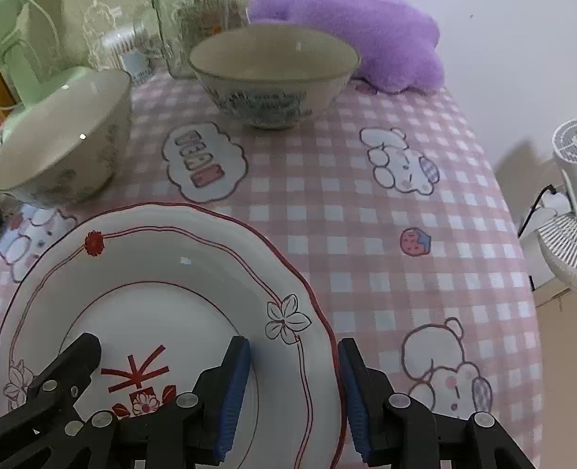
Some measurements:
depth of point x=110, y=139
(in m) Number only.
0.149
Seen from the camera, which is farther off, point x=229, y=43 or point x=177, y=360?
point x=229, y=43
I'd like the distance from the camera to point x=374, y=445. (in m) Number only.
0.057
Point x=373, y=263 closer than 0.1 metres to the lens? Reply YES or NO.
NO
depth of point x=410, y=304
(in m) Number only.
0.157
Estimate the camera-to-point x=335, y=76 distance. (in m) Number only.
0.161
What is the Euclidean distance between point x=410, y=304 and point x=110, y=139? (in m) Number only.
0.211
